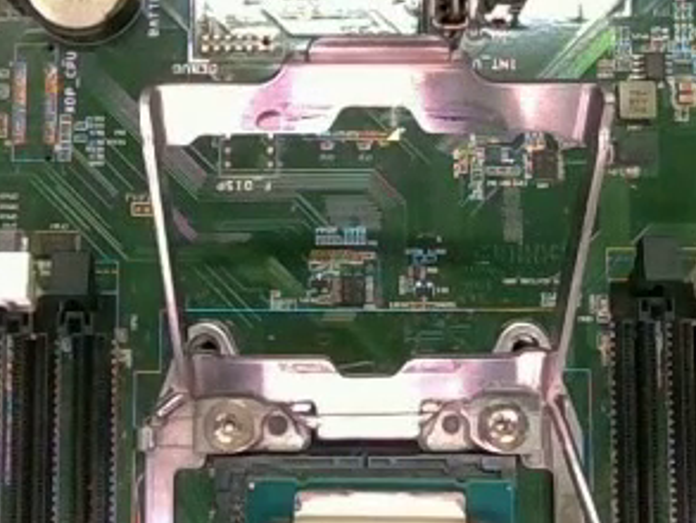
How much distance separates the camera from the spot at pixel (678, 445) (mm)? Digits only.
165
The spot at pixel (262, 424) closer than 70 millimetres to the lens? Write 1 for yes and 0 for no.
0
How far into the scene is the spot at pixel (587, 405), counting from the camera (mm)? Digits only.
167
